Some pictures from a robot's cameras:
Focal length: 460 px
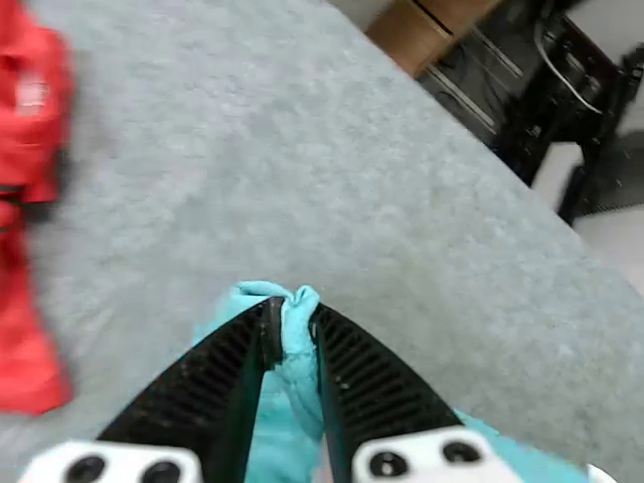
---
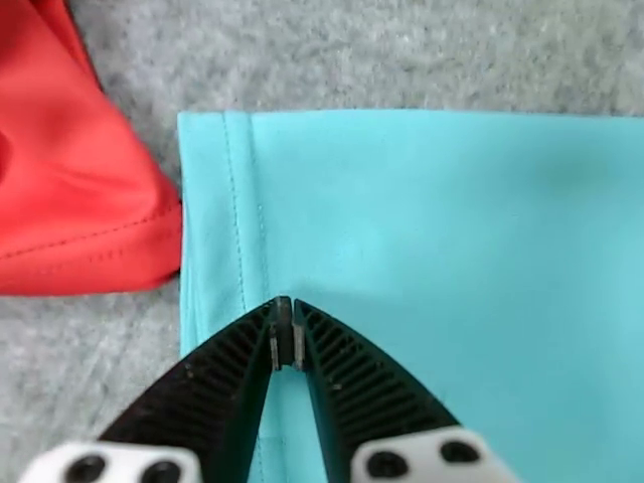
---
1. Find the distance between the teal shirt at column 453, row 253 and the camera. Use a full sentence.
Relative to the camera, the teal shirt at column 453, row 253 sits at a depth of 13.2 centimeters.
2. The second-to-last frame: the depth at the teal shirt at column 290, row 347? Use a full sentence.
The image puts the teal shirt at column 290, row 347 at a depth of 12.2 centimeters.
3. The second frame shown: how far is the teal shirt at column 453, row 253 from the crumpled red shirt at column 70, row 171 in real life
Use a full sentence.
Between the crumpled red shirt at column 70, row 171 and the teal shirt at column 453, row 253, the distance is 10.4 centimeters.
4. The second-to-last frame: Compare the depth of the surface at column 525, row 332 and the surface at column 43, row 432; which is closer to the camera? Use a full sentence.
Measured from the camera, the closer of the surface at column 525, row 332 and the surface at column 43, row 432 is the surface at column 43, row 432.
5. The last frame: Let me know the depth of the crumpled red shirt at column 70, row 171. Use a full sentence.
The image puts the crumpled red shirt at column 70, row 171 at a depth of 11.3 centimeters.
